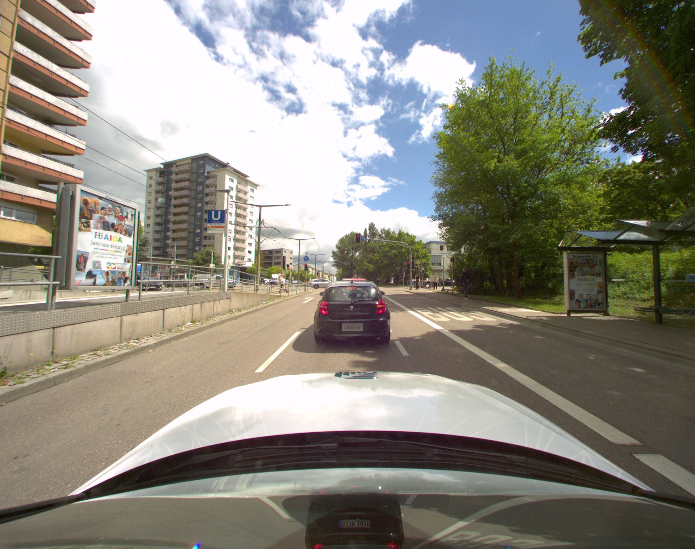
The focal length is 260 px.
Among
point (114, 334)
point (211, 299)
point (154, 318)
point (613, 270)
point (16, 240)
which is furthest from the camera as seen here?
point (16, 240)

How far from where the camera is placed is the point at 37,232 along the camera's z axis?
21939 millimetres

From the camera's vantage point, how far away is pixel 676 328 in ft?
21.9

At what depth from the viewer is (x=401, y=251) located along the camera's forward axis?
6000 centimetres

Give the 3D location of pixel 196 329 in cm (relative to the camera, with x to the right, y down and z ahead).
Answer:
(-429, 154, 718)

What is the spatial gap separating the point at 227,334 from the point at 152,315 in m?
1.76

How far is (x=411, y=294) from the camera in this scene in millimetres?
21422

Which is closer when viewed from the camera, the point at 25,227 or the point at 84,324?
the point at 84,324

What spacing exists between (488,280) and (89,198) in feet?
85.5

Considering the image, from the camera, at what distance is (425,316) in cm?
955

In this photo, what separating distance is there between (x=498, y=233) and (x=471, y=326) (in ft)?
26.6

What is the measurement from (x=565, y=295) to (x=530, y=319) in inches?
86.6

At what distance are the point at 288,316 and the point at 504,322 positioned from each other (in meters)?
7.57

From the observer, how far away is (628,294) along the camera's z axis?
11939mm

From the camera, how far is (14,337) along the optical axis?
12.3 feet

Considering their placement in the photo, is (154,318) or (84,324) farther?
(154,318)

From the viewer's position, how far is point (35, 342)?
4.01 meters

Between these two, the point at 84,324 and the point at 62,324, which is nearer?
the point at 62,324

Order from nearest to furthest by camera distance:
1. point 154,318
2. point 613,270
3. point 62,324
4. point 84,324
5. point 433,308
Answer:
1. point 62,324
2. point 84,324
3. point 154,318
4. point 433,308
5. point 613,270

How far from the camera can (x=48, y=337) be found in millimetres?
4151

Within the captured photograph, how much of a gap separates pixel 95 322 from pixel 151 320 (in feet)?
4.52

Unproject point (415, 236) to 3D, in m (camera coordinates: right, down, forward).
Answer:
(14.91, -8.53, 61.36)

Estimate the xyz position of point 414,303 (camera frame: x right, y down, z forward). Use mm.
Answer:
(3487, 1704, 14520)
